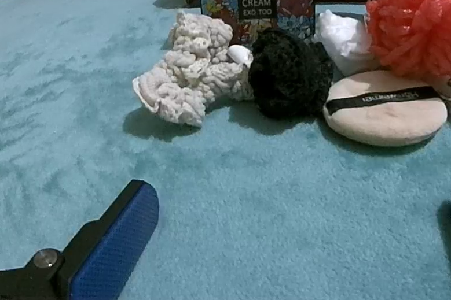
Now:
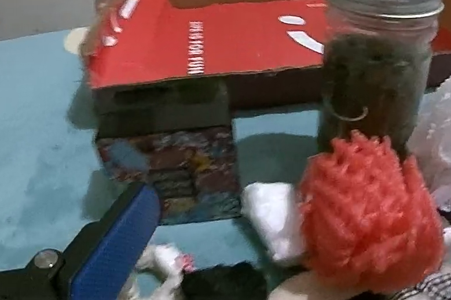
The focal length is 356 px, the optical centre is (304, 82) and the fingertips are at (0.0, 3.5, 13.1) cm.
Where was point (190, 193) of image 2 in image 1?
[270, 15]
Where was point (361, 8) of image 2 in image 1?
out of view
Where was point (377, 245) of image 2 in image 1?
[433, 12]
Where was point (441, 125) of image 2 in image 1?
out of view
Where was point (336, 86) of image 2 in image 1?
out of view
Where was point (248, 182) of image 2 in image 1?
[321, 13]
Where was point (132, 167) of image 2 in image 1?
out of view
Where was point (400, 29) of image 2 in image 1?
out of view
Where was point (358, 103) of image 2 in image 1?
out of view
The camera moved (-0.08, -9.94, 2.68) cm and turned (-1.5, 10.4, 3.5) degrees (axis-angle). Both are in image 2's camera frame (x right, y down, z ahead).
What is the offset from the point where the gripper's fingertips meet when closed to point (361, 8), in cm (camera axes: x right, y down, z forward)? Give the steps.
Match in image 1: out of view, so can't triangulate
Depth by eye: about 14.8 cm
Right of the camera = (x - centre x) * depth / focal length = (361 - 304) * 14.8 / 356 = 2.4 cm
Down from the camera = (y - centre y) * depth / focal length = (8 - 82) * 14.8 / 356 = -3.1 cm
From the fingertips = (right, down, depth) - fingertips = (2.4, -3.1, 14.8) - (0.0, 3.5, 13.1) = (2.4, -6.6, 1.7) cm
Is that point where the fingertips would close? no
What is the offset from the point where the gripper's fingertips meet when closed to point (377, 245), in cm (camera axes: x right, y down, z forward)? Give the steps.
Match in image 1: (433, 12)
Lens distortion: too large to triangulate
Depth by eye: about 11.5 cm
Right of the camera: about 2.6 cm
Down from the camera: about 5.8 cm
From the fingertips = (right, down, depth) - fingertips = (2.6, 5.8, 11.5) - (0.0, 3.5, 13.1) = (2.6, 2.3, -1.6) cm
Is that point where the fingertips would close? no
